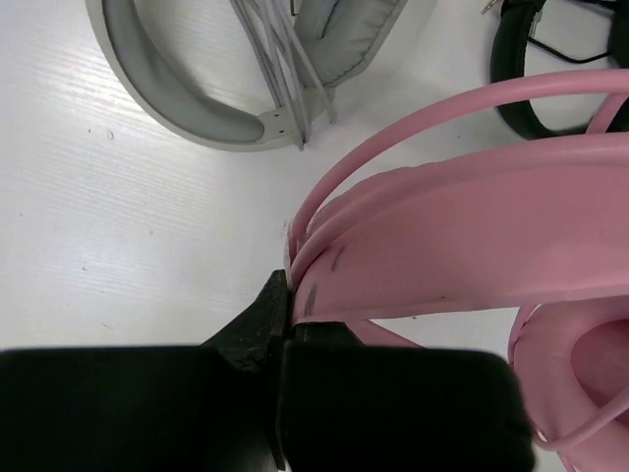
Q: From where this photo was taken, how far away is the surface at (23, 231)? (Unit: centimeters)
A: 30.6
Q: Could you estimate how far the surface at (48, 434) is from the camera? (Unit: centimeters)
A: 3.0
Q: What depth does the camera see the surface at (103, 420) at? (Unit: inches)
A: 1.2
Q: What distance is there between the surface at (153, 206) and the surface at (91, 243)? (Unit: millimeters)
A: 61
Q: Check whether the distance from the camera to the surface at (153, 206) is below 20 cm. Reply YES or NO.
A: NO
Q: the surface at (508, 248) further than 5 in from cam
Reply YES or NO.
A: NO
